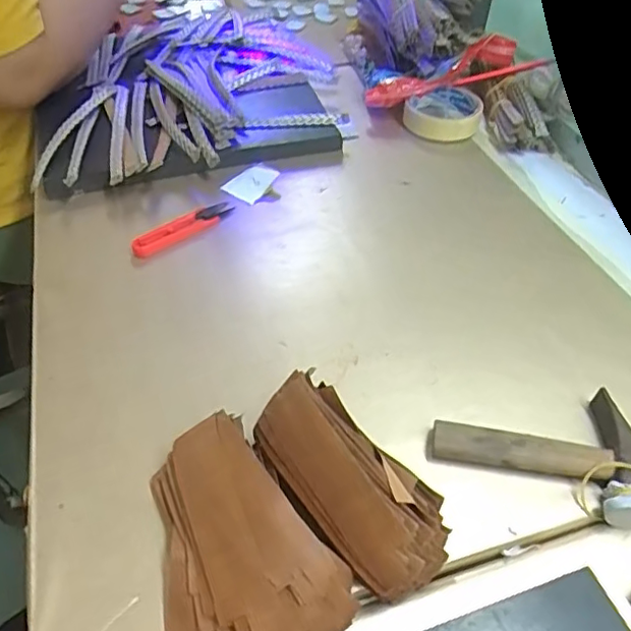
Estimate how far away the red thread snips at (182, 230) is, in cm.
53.1
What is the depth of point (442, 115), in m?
0.653
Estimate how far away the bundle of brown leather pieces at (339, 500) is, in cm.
34.8
